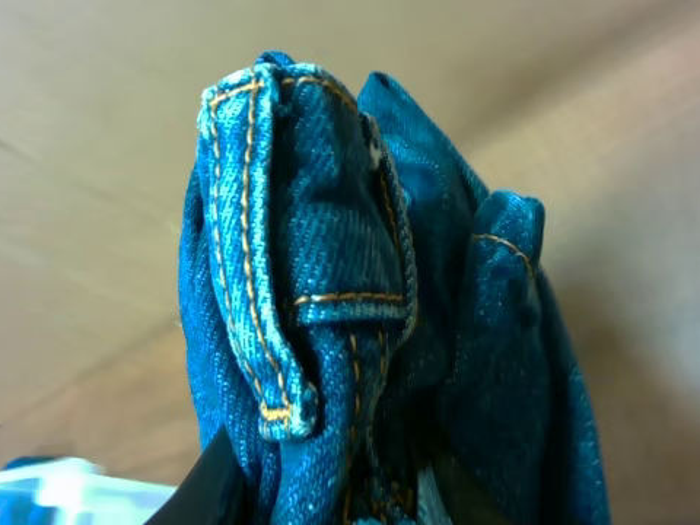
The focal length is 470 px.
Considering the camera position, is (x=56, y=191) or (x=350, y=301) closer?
(x=350, y=301)

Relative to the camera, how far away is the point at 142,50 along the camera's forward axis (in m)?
0.292

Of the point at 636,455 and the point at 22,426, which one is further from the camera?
the point at 22,426

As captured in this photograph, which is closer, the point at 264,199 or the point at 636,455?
the point at 264,199

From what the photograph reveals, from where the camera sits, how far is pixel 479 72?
0.331m

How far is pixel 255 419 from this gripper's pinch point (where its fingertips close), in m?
0.033

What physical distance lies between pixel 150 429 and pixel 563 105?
479 mm

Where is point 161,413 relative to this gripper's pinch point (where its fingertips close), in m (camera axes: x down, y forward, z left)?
(0.123, 0.390, 0.193)

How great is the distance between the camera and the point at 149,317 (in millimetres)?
577

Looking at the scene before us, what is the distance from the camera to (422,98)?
0.348m

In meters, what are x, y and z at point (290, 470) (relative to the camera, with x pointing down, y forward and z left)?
(0.026, 0.060, 0.008)

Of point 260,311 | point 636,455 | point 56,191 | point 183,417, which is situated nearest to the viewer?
point 260,311

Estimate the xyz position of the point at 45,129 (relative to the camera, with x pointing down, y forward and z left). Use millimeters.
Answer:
(-97, 333, 222)

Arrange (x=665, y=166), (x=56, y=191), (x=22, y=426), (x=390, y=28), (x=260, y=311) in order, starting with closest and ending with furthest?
1. (x=260, y=311)
2. (x=665, y=166)
3. (x=390, y=28)
4. (x=56, y=191)
5. (x=22, y=426)

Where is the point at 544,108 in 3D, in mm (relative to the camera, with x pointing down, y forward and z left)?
(-95, 295, -119)

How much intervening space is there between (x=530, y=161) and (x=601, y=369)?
0.128 m

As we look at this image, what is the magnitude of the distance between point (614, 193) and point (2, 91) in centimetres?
38.3

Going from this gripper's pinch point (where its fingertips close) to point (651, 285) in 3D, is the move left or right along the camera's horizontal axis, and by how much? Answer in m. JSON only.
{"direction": "right", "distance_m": 0.145}

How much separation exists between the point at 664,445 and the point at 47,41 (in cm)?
39.2

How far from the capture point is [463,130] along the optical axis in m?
0.334

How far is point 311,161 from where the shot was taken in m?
0.066

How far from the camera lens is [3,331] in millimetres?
583

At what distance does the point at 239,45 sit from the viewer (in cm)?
29.8

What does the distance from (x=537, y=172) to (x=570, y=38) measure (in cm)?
9.2

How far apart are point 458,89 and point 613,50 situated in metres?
0.098

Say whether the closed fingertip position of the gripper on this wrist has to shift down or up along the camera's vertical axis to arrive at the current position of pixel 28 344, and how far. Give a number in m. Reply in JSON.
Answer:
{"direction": "down", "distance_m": 0.078}

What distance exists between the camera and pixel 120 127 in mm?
340
